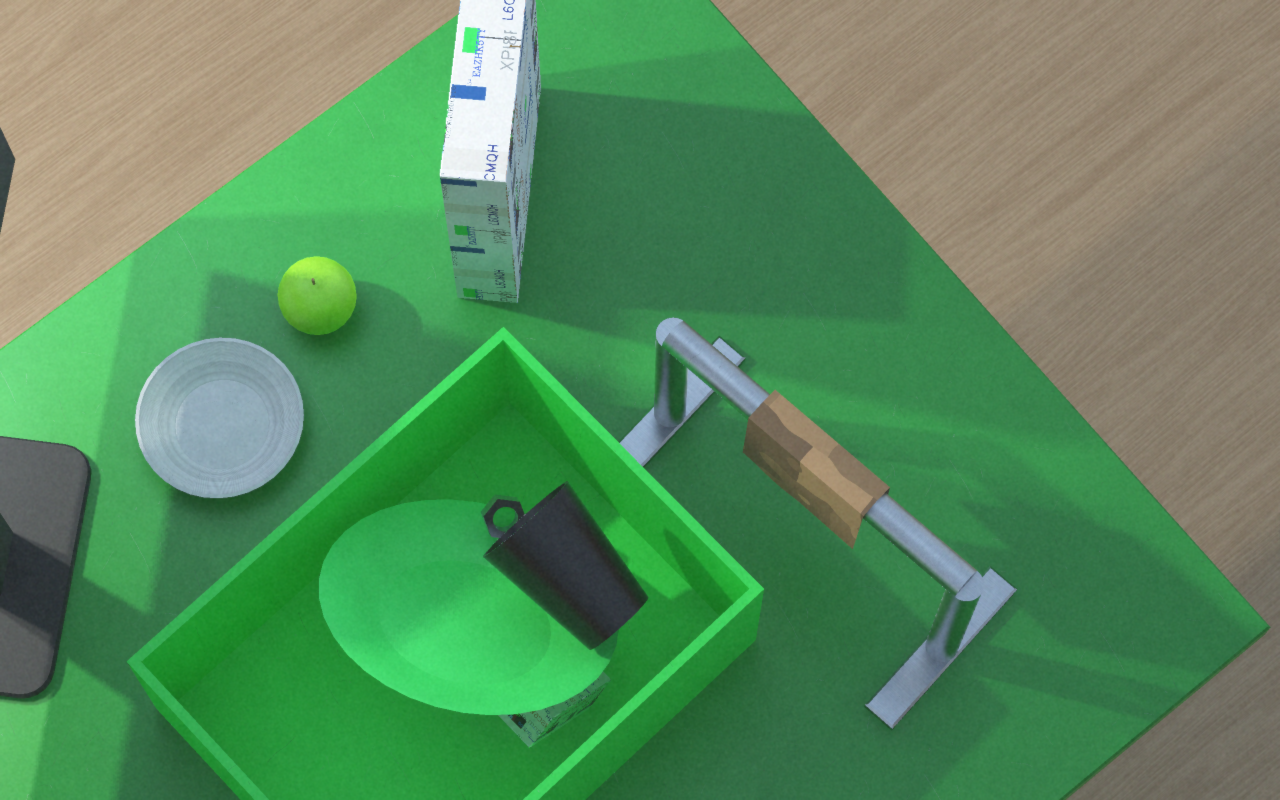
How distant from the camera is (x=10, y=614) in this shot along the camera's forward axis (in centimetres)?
271.8

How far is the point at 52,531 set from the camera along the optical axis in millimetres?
2740

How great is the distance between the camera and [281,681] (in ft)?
8.889

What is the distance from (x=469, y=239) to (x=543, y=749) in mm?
424

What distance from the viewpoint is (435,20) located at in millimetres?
3910

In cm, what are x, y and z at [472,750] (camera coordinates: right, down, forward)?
(-13.8, 28.9, 269.2)

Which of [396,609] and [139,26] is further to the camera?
[139,26]

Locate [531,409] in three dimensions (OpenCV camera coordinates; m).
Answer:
(-0.091, 0.008, 2.732)

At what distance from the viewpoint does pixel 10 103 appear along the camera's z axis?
387.5 cm

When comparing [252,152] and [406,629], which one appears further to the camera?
[252,152]

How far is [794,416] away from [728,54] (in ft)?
1.542

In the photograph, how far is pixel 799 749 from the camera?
2697 millimetres

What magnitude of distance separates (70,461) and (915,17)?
1.500 metres

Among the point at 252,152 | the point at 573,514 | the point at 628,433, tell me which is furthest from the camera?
the point at 252,152

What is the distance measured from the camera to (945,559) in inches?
98.82

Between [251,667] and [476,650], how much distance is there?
0.752ft

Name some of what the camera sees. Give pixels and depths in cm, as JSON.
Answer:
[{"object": "plate", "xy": [219, 417], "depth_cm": 277.8}]

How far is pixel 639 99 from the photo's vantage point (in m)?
2.873
